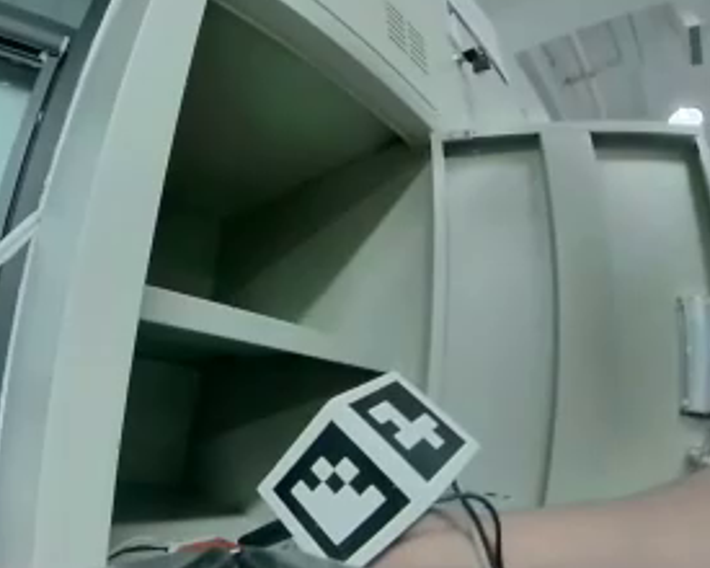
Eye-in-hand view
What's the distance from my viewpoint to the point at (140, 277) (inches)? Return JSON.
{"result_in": 5.6}
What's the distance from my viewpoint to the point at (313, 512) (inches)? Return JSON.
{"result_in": 6.4}
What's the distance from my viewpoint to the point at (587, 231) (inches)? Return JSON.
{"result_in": 12.8}
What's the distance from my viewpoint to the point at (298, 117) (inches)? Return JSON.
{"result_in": 15.0}
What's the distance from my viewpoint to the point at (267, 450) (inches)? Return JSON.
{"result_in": 17.4}
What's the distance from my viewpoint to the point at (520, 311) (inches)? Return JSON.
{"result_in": 12.9}
